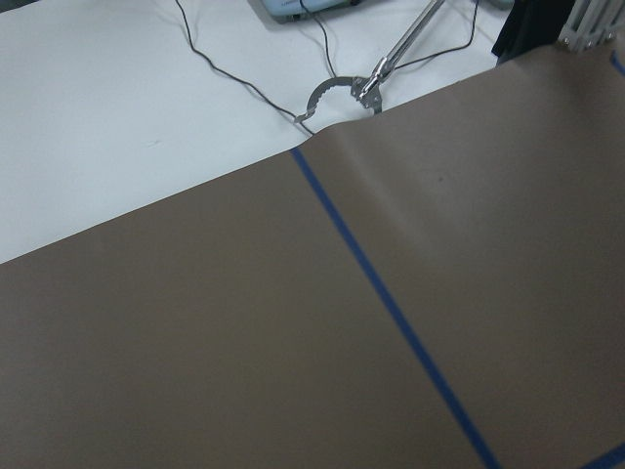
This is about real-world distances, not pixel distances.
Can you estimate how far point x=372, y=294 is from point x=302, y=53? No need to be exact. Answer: That's roughly 0.50m.
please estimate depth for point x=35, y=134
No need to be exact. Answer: Looks like 0.71m.
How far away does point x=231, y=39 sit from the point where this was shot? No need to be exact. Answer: Roughly 0.79m.
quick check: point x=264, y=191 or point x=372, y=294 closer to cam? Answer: Looks like point x=372, y=294.
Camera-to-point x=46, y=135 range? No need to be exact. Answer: I'd say 0.71m.
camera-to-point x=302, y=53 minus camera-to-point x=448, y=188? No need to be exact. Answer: By about 0.28m.
